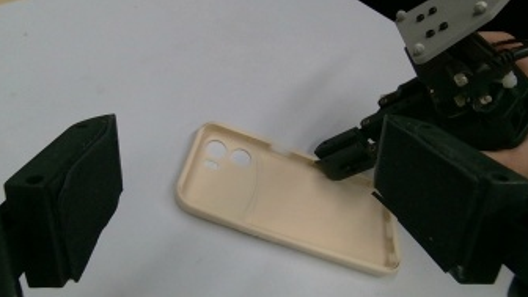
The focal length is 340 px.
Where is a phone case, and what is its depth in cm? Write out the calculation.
Position in the image: (253, 186)
Endpoints: (186, 162), (396, 234)
Span in the image = √((396 − 186)² + (234 − 162)²) = 222 px
Real span ≈ 17.1 cm
Distance from the camera = focal length × real span ÷ span in the image = 340 × 17.1 ÷ 222 = 26.2 cm
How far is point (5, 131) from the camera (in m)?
0.24
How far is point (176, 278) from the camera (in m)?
0.21
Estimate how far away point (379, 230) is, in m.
0.27
